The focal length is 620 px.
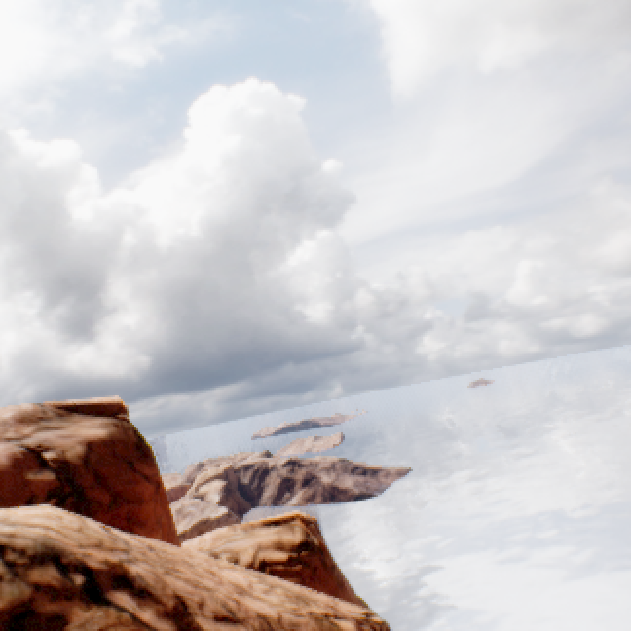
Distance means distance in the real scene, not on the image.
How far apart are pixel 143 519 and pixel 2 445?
452 centimetres

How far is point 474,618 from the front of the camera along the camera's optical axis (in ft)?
221

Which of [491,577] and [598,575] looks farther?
[491,577]

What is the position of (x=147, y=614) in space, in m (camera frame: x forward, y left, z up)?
(9.90, 2.72, -4.72)

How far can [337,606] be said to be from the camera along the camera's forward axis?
15454mm

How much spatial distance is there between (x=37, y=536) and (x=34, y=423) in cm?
948

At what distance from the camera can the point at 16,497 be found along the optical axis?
572 inches

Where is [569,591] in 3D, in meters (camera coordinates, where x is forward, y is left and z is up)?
(69.95, -26.08, -28.91)

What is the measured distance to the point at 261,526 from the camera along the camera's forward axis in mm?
37539

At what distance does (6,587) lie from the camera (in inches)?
346

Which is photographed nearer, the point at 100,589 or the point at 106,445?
the point at 100,589

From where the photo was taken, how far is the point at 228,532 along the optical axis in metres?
36.8

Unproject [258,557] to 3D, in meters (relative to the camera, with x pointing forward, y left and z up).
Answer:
(33.61, 3.29, -12.85)

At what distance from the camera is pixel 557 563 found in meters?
78.1

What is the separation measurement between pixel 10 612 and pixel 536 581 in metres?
75.9

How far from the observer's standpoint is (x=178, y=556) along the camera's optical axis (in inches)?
560

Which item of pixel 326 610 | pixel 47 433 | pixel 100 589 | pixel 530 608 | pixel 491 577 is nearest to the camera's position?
pixel 100 589

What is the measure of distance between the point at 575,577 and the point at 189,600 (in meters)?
73.1

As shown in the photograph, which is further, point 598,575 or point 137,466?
point 598,575

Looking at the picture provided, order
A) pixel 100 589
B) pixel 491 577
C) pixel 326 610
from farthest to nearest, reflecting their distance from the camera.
1. pixel 491 577
2. pixel 326 610
3. pixel 100 589

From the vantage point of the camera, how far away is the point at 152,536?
18.4m

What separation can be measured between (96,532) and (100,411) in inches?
357

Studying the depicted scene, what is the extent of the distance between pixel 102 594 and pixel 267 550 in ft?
86.0
